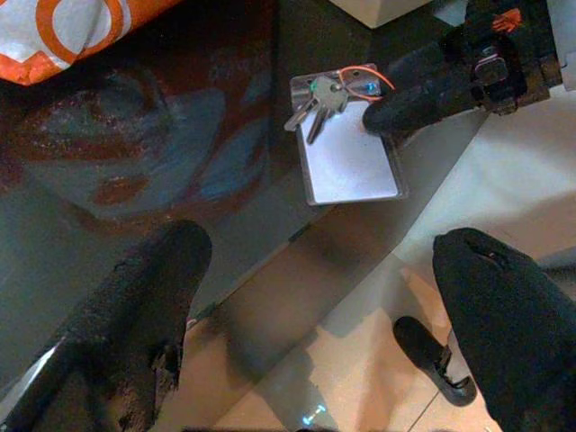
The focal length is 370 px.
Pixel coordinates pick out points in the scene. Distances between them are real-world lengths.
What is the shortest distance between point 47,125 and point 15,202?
6.4cm

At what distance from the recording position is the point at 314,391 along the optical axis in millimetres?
700

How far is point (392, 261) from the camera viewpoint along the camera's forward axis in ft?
2.621

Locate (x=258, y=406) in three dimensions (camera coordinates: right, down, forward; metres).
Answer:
(-0.062, 0.359, 0.692)

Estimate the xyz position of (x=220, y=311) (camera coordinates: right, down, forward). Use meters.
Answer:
(-0.042, 0.057, 0.218)

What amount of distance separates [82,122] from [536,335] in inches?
11.80

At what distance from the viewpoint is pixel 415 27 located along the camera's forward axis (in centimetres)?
32.1

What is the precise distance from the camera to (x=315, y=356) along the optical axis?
2.377 ft

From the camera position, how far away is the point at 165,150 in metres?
0.259

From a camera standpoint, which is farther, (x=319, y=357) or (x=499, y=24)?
(x=319, y=357)

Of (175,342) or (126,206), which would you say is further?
(126,206)

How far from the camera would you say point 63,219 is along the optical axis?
9.30 inches

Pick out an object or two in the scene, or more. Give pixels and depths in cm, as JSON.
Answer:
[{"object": "tag", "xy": [351, 162], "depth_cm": 23.9}, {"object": "keys", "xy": [315, 100], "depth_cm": 25.8}]

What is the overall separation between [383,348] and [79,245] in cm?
64.0

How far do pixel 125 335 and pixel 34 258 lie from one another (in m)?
0.208

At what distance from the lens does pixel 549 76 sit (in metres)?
0.170

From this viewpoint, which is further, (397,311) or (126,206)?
(397,311)

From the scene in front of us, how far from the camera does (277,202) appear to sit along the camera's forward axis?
0.776ft
